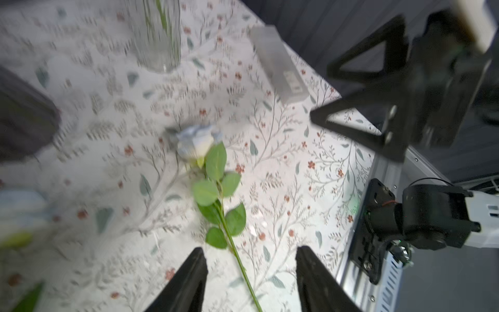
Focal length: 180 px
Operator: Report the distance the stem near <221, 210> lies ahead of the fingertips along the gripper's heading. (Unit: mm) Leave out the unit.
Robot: 149
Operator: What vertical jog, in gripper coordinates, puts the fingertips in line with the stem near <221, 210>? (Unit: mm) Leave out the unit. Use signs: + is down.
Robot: 110
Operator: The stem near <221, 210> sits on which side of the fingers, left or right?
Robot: left
